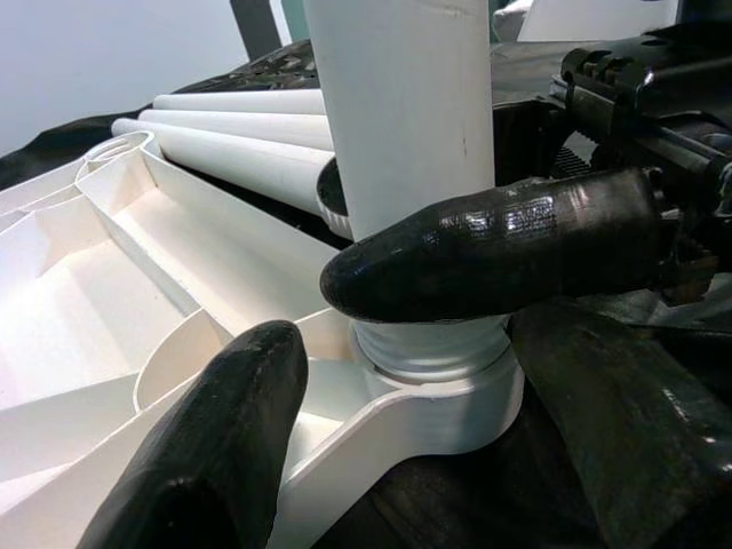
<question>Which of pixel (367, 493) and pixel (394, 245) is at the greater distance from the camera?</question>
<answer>pixel (367, 493)</answer>
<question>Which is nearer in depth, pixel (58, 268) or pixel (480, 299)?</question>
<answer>pixel (480, 299)</answer>
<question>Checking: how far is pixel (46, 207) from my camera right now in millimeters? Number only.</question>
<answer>305</answer>
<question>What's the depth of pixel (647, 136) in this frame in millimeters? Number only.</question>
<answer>109</answer>
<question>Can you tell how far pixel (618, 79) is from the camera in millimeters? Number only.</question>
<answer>116</answer>
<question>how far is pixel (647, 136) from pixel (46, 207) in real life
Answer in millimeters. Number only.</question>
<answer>343</answer>
